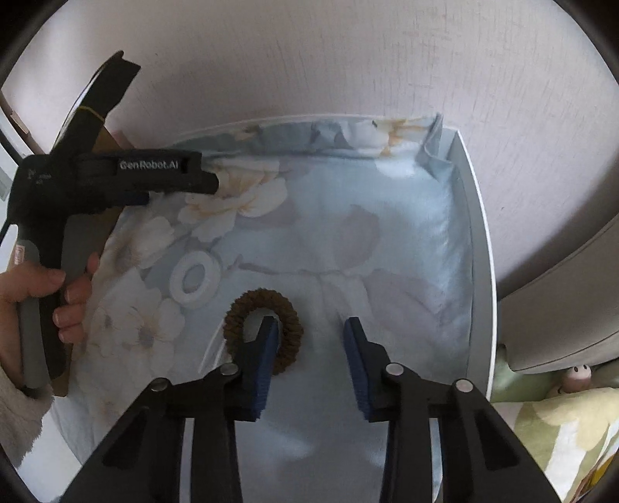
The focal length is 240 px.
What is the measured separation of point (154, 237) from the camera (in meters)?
0.185

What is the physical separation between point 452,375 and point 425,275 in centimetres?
6.3

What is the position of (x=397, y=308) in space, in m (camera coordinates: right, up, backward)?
(0.052, -0.026, -0.130)

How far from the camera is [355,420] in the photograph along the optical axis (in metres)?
0.106

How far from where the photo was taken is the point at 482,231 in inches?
3.99

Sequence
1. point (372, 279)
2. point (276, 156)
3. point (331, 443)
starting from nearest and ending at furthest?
point (331, 443)
point (372, 279)
point (276, 156)

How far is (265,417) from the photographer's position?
0.373ft

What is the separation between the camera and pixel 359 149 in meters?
0.171

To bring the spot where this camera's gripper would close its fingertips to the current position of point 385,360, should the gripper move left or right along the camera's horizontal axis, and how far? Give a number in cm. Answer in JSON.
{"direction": "right", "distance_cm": 3.0}

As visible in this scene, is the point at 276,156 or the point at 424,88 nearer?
the point at 424,88

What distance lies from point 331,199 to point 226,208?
0.085 m

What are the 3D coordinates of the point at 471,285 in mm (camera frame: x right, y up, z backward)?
(92, -12, -110)

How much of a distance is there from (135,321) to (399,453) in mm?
196

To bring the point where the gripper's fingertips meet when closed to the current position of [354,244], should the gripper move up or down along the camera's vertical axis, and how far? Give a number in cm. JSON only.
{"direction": "up", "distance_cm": 4.9}

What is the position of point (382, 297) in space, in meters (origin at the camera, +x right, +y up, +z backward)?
(0.043, -0.020, -0.135)

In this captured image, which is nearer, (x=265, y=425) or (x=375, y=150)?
(x=265, y=425)

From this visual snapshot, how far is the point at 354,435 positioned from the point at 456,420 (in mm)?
68

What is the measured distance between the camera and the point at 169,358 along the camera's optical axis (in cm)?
13.5

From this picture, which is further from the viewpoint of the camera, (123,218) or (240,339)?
(123,218)

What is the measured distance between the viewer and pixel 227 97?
0.490 ft

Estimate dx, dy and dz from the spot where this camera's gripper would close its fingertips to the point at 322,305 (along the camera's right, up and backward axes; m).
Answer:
(0.007, 0.012, -0.010)

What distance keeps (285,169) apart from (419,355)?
0.169 metres

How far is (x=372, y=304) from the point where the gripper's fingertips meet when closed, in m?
0.039

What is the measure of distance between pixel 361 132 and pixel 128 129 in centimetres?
25.5

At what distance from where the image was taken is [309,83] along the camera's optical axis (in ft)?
0.434

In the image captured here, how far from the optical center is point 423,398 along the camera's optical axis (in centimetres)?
6.3

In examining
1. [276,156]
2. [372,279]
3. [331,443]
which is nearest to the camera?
[331,443]
